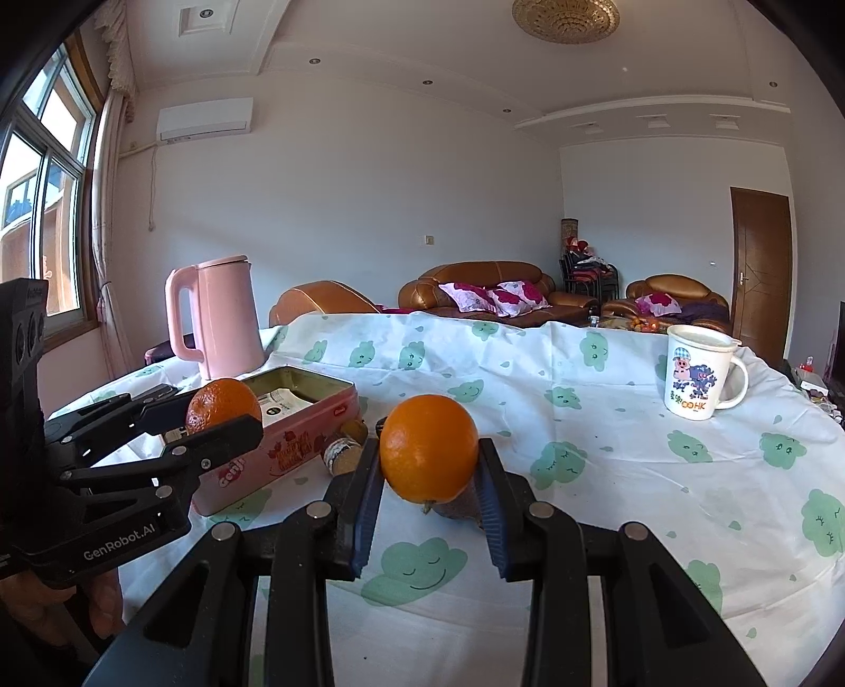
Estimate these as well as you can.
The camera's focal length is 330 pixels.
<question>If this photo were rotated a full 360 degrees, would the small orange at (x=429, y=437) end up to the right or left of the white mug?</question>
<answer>left</answer>
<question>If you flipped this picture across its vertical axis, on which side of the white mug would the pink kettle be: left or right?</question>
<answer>right</answer>
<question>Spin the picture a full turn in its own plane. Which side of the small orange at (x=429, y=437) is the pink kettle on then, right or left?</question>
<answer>left</answer>
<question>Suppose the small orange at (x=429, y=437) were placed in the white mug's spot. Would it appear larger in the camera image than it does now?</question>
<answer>no</answer>
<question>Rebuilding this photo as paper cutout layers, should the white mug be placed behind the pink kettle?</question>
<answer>no</answer>
